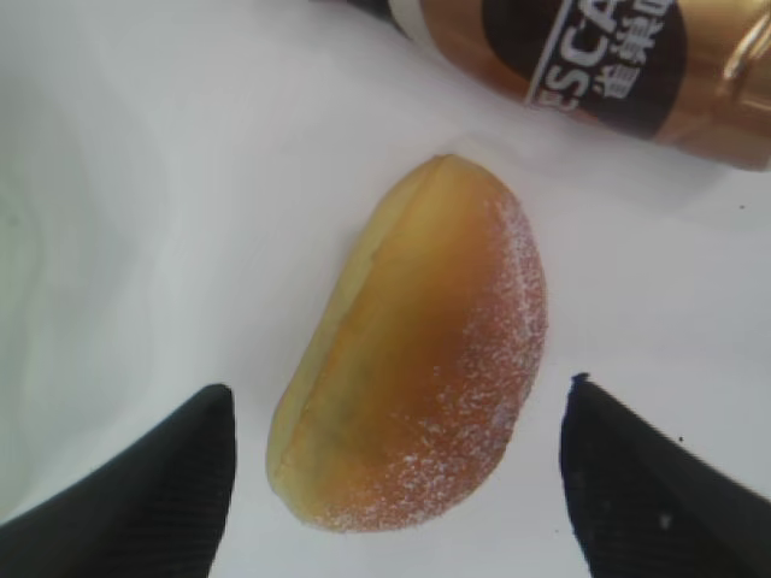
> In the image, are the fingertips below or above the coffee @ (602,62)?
In the image, the fingertips are below the coffee @ (602,62).
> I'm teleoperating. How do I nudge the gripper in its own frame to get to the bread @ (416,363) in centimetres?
0.5 cm to the right, 0.2 cm up and 2.2 cm forward.
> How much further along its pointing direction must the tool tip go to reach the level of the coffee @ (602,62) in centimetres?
3.7 cm from the fingertips.
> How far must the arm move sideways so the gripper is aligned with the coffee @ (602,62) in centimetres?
Looks like 4.5 cm to the right.
